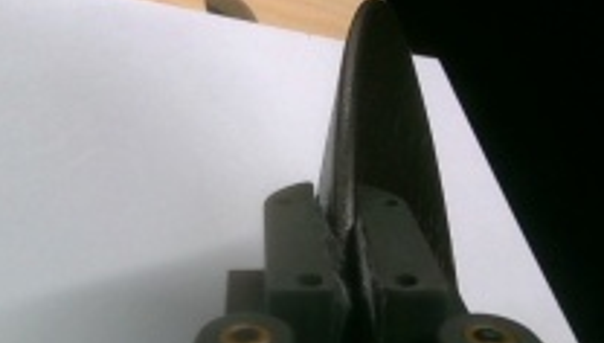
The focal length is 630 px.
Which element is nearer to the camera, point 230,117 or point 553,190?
point 230,117

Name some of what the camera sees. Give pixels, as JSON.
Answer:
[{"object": "plate", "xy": [378, 126]}]

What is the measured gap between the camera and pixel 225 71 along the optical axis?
1.205ft

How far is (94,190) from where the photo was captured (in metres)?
0.261

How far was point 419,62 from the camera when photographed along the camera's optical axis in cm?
59.3

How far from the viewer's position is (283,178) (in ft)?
1.185

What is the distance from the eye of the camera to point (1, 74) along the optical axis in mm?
252

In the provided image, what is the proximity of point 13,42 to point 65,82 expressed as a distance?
2.7cm

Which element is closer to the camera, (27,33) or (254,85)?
(27,33)

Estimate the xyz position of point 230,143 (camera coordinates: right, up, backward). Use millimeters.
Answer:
(-39, 15, -340)

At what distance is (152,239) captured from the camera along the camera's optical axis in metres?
0.272

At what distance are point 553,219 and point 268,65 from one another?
84.6 cm

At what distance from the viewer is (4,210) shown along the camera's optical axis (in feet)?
0.743

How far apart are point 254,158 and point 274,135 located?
1.16 inches

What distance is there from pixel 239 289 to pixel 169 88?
24.6 centimetres

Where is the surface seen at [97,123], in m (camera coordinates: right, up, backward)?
(-0.092, 0.021, -0.278)

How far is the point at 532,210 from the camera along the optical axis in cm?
112.3
